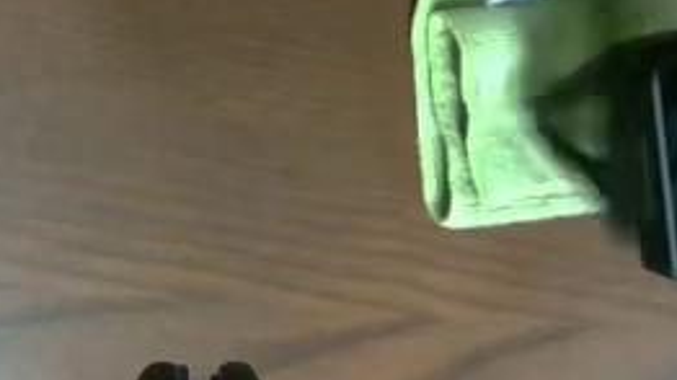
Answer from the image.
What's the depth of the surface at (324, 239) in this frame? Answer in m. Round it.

about 0.35 metres

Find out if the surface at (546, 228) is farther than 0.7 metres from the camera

nope

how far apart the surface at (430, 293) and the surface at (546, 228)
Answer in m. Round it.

about 0.06 metres

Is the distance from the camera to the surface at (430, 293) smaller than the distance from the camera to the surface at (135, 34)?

nope

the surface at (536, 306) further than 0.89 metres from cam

nope

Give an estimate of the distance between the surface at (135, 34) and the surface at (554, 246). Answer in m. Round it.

about 0.21 metres

